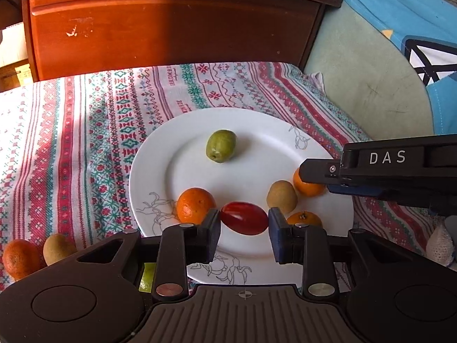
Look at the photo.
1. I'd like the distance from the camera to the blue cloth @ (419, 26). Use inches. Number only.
9.7
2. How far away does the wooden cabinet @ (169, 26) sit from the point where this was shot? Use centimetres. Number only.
30.7
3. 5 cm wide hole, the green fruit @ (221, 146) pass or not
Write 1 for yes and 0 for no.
1
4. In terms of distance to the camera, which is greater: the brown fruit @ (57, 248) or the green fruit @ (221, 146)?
green fruit
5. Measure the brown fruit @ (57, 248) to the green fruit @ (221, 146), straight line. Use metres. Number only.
0.161
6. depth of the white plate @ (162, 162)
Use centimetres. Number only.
22.5
